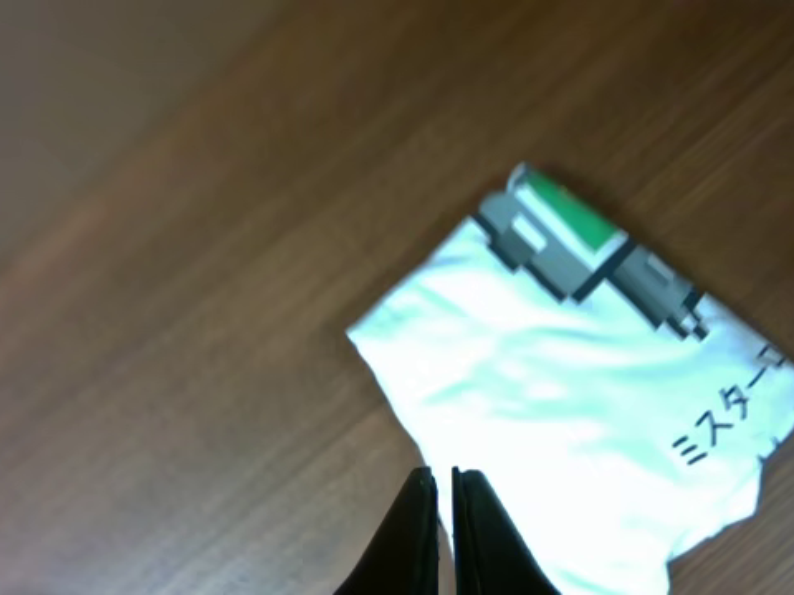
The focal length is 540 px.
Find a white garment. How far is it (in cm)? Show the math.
Location: (554, 395)
Opposite edges: (380, 302), (752, 510)
Size in the image = sqrt((752 - 380)**2 + (510 - 302)**2) = 426 px
Physical size ~ 19.3 cm
Depth = focal length * physical size / size in the image = 540 * 19.3 / 426 = 24.5 cm
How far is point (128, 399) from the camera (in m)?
0.315
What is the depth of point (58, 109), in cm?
31.4
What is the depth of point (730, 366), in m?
0.243
